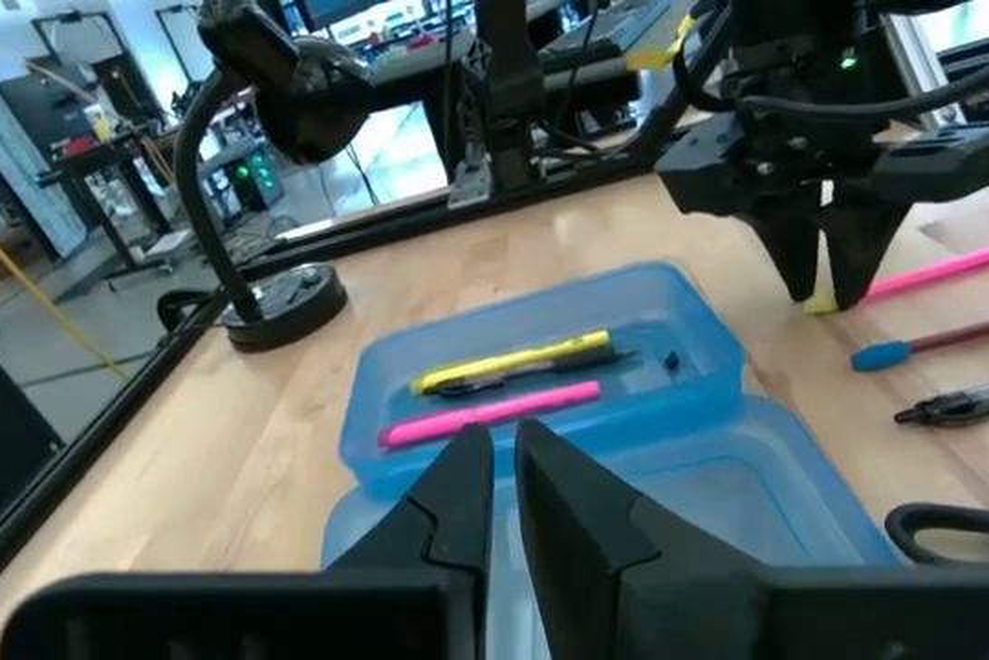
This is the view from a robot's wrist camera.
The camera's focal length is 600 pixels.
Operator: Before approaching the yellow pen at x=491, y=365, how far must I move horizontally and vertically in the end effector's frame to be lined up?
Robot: Shift 2.3 cm to the right and 9.8 cm down.
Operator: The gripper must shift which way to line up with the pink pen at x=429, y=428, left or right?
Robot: I'd say left.
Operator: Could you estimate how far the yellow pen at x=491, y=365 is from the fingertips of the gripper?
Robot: roughly 28.9 cm
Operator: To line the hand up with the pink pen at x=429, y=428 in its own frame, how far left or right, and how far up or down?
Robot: The alignment correction needed for the pink pen at x=429, y=428 in the end effector's frame is 1.8 cm to the left and 12.2 cm down.
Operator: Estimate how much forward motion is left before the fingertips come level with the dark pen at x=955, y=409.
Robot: Something like 13.8 cm.
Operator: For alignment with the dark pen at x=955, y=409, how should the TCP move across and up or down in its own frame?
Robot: The sideways and vertical offset from the gripper's axis to the dark pen at x=955, y=409 is 21.7 cm to the right and 6.3 cm down.
